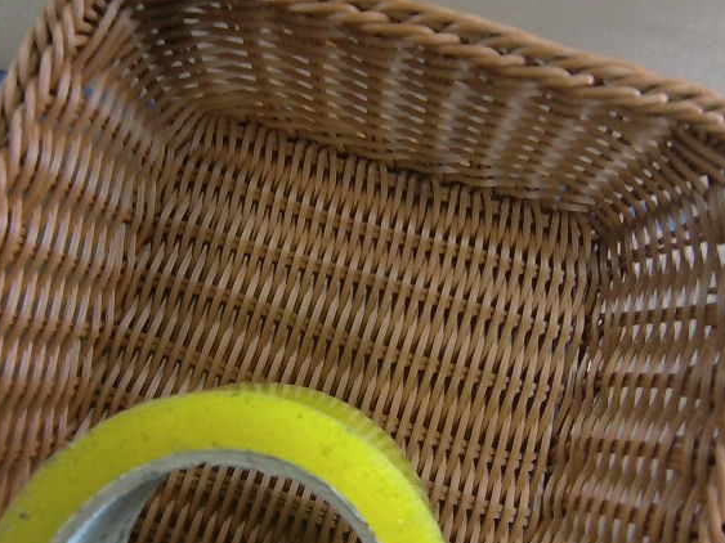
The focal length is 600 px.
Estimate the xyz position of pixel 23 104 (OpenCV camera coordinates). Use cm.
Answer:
(-9.5, -4.7, 16.9)

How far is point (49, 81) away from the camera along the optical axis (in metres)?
0.172

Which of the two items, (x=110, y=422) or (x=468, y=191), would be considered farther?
(x=468, y=191)

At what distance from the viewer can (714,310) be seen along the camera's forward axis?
0.167 meters

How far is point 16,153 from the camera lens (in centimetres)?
17.0

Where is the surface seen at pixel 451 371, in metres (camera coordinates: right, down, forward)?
(0.031, 0.035, 0.207)

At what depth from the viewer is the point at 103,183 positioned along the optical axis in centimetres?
20.0

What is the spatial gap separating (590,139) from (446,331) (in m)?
0.078

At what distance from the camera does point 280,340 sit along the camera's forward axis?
0.206 meters

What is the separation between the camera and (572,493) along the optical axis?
0.629 ft

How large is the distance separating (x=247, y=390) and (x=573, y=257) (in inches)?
5.35

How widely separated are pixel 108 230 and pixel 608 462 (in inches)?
7.04

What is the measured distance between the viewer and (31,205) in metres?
0.180

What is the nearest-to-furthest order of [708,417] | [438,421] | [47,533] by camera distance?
[47,533] < [708,417] < [438,421]

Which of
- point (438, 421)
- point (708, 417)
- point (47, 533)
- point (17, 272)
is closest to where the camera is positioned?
point (47, 533)

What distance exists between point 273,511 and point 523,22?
202 millimetres

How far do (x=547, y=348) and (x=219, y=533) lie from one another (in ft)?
0.420

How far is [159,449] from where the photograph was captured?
11.5cm

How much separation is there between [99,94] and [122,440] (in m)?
0.120

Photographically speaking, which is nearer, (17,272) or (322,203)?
(17,272)

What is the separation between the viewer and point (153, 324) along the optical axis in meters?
0.208

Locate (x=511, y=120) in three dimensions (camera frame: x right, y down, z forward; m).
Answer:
(0.047, -0.047, 0.186)

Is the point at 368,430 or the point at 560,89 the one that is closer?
the point at 368,430
